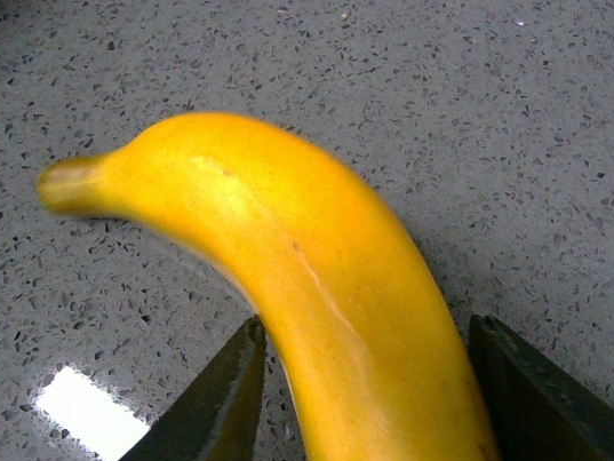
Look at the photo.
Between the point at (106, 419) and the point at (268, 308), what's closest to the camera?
the point at (268, 308)

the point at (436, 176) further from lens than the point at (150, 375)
yes

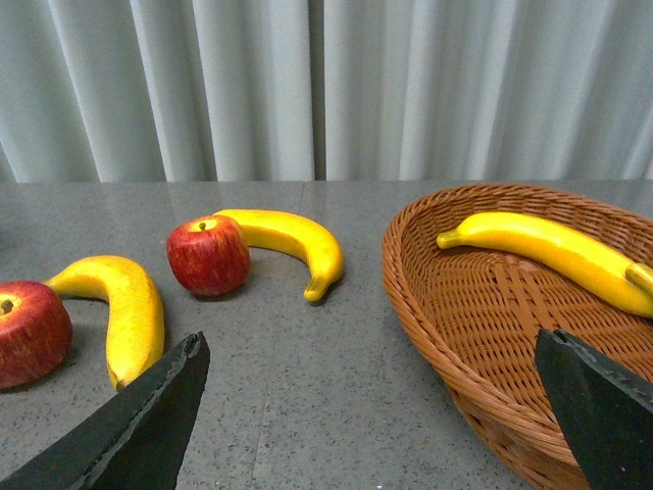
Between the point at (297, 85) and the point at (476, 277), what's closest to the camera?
the point at (476, 277)

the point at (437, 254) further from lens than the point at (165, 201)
no

